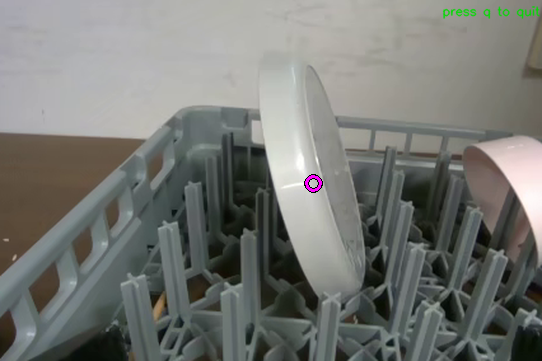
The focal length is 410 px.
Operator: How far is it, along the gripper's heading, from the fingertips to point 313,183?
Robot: 0.132 metres
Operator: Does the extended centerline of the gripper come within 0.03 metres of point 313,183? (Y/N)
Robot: Y
